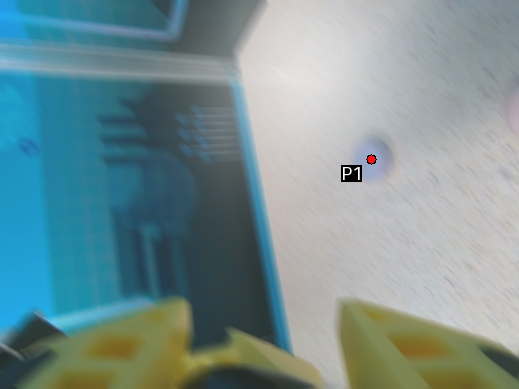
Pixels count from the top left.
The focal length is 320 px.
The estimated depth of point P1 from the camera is 0.363 metres.
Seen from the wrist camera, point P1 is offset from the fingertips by 0.123 metres right.
